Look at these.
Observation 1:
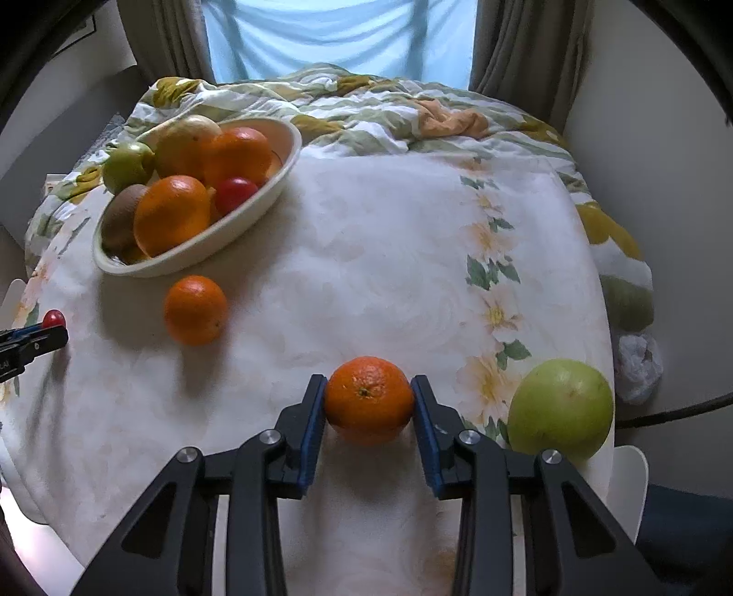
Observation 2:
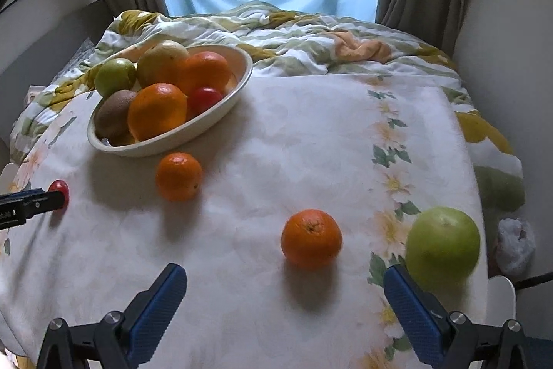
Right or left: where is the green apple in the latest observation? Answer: right
